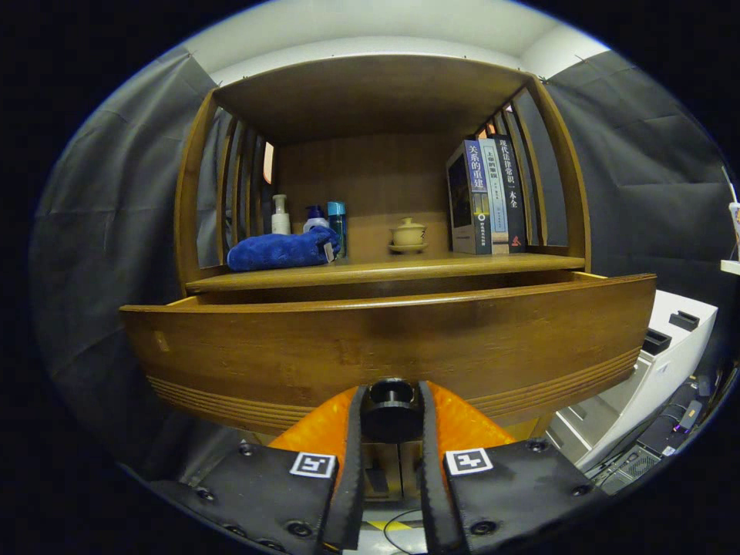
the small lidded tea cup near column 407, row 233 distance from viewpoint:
563 mm
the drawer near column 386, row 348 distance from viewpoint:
142 mm
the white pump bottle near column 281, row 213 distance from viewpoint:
612 mm
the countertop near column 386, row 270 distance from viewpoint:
289 mm
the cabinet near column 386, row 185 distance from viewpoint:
649 mm
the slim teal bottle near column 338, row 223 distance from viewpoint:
601 mm
